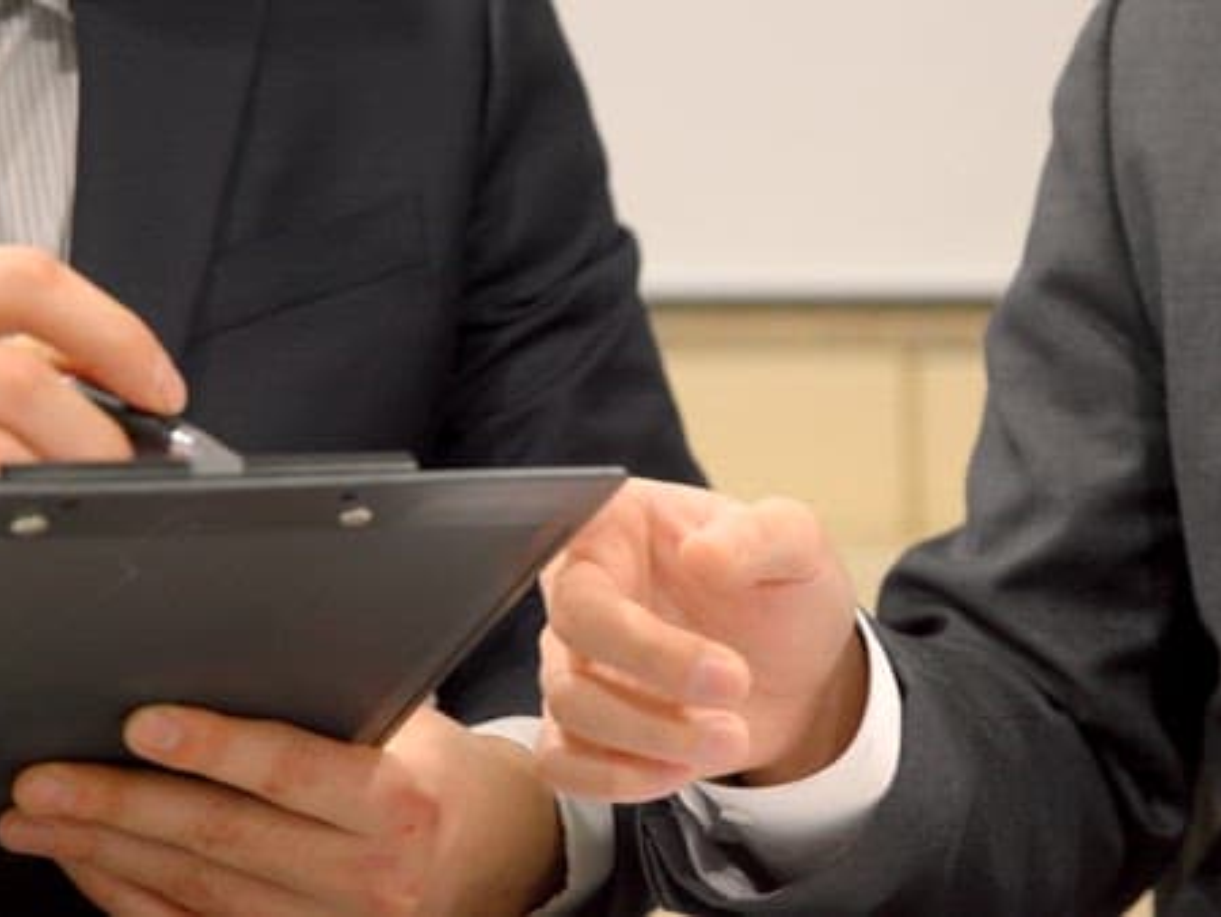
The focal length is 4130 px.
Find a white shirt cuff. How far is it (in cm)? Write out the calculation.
Position in the image: (809, 798)
Opposite edges: (706, 880), (899, 712)
Size in the image = √((899 − 706)² + (880 − 712)²) = 256 px
Actual size ≈ 8.5 cm
Depth = focal length × actual size ÷ size in the image = 4130 × 8.5 ÷ 256 = 137.1 cm
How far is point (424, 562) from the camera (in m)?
1.128
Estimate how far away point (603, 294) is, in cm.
161.6
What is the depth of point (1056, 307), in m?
1.518
